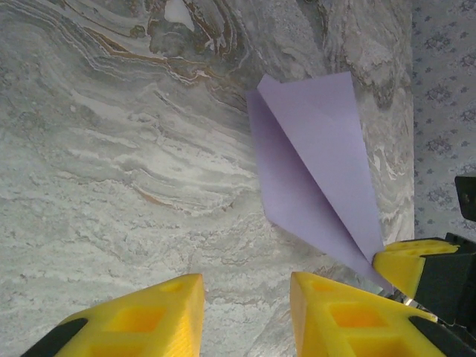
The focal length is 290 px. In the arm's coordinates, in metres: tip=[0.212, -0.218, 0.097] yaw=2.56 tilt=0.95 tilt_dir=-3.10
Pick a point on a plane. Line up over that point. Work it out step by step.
Plane: pixel (320, 171)
Where the gripper would land: (121, 252)
Gap right in the picture ≈ 0.138 m
Gap up in the picture ≈ 0.047 m
Picture right, in the arm's axes = (cos(yaw), sin(yaw)) = (cos(2.56), sin(2.56)) = (-0.836, 0.549)
Picture up, in the arm's axes = (-sin(yaw), cos(yaw)) = (-0.549, -0.836)
Move = gap right × picture right + gap up × picture up = 0.138 × (-0.836, 0.549) + 0.047 × (-0.549, -0.836) = (-0.141, 0.036) m
Target = tip + move = (0.212, -0.218) + (-0.141, 0.036) = (0.071, -0.182) m
Distance to move = √((-0.141)² + 0.036²) = 0.146 m
Lined up before the move (within 0.02 m)? 0.146 ≥ 0.02, so no
